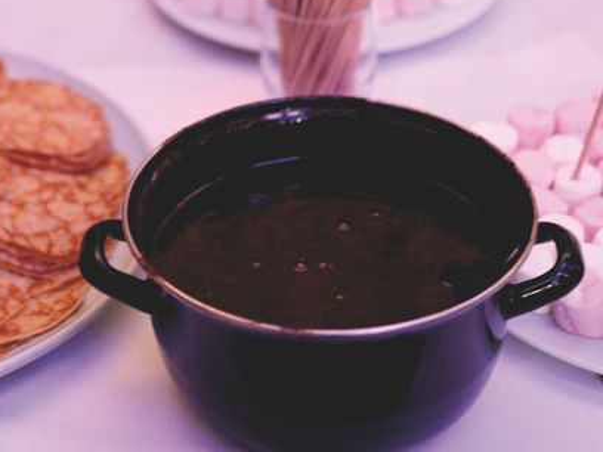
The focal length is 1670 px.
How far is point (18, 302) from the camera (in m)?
0.94
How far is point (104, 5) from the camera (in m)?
1.27
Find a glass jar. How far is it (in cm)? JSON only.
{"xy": [318, 53], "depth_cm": 104.3}
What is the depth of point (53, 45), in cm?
122.6
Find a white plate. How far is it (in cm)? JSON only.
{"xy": [389, 30], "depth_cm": 117.6}
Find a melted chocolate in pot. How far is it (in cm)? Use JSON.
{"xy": [324, 245], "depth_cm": 86.3}
